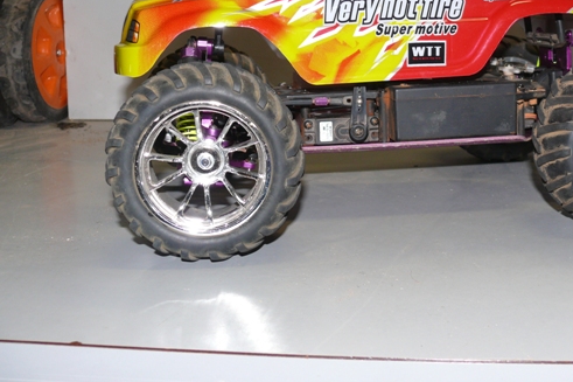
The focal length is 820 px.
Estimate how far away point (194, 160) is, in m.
0.46
